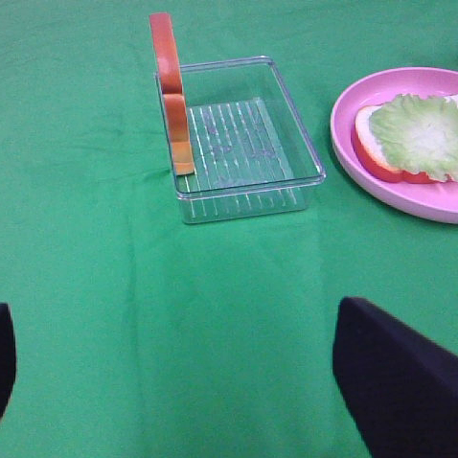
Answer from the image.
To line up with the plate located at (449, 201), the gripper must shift right.
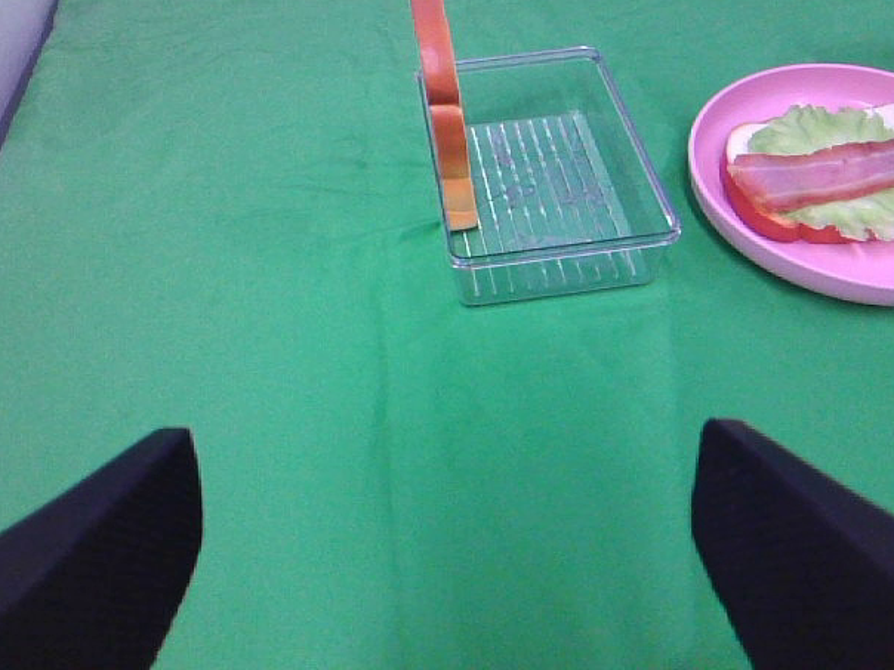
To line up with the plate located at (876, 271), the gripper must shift right.
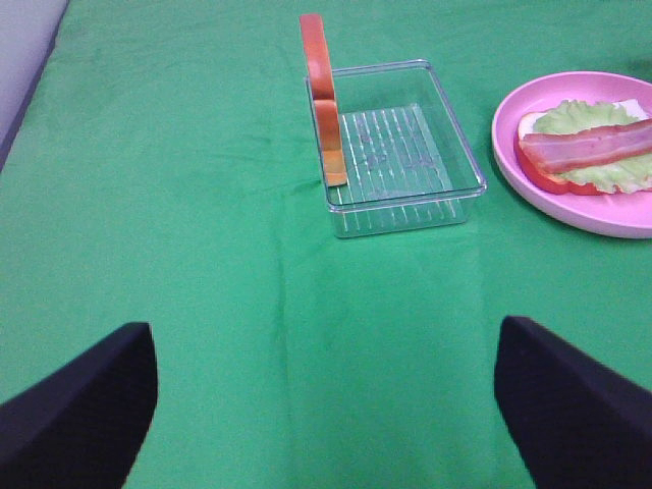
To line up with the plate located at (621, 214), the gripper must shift right.
